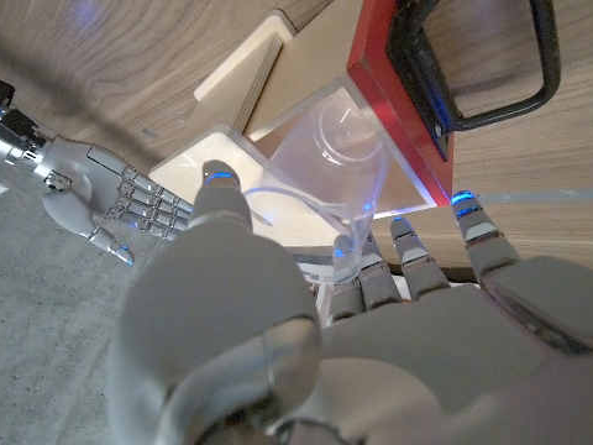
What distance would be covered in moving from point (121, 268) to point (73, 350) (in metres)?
0.220

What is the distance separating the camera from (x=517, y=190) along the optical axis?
274 mm

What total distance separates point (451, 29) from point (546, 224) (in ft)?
0.829

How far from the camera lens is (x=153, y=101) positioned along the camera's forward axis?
37.2 cm

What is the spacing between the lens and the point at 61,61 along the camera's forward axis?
367 mm

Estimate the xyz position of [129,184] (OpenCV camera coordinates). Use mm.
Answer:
(-265, -54, 458)

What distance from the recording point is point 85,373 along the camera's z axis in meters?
0.776

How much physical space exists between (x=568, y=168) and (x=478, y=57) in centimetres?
13.8

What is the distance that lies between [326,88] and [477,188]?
242 millimetres

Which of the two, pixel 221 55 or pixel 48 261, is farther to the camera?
pixel 48 261

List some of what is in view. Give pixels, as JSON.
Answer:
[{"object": "clear measuring cup", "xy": [331, 167]}]

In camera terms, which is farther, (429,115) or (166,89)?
(166,89)

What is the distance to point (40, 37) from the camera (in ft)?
1.126

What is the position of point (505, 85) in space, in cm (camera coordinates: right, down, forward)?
(15.3, -9.1, 19.5)

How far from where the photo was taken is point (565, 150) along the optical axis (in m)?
0.219

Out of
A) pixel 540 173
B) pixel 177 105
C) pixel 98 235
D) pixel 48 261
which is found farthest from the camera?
pixel 48 261

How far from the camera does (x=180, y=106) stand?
360 mm

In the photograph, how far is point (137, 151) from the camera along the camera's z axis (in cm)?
52.4
